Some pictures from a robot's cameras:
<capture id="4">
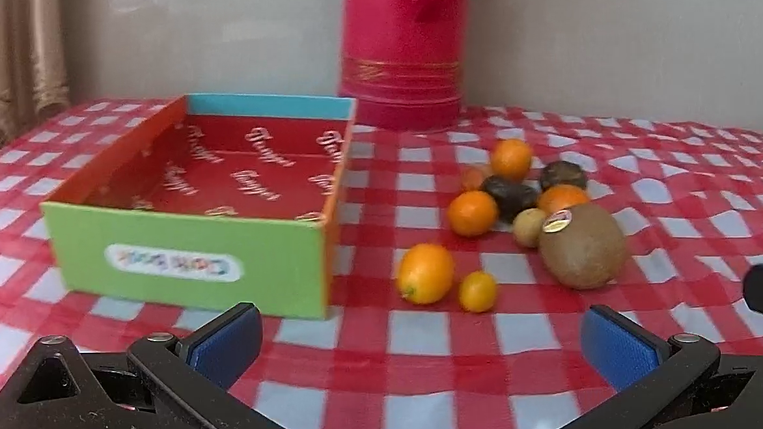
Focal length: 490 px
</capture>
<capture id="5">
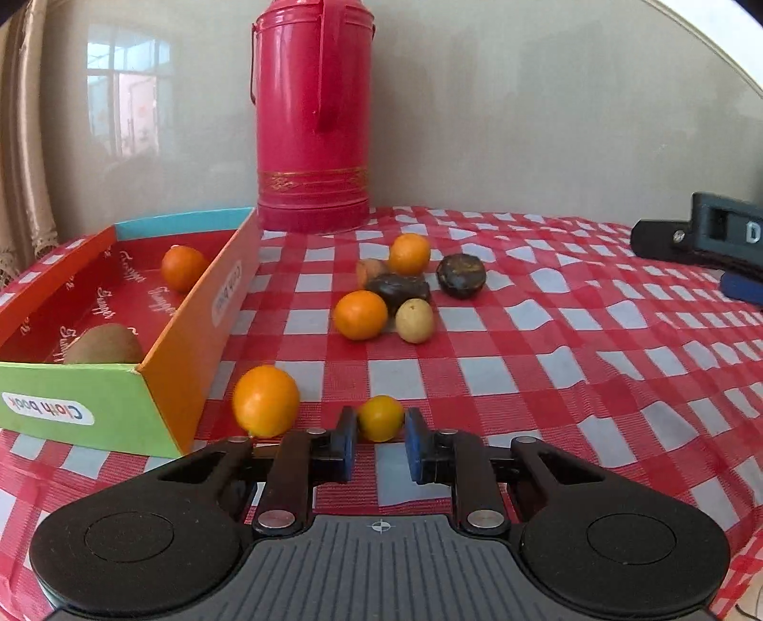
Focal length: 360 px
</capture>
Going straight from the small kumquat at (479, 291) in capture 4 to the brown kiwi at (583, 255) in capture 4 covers 7 cm.
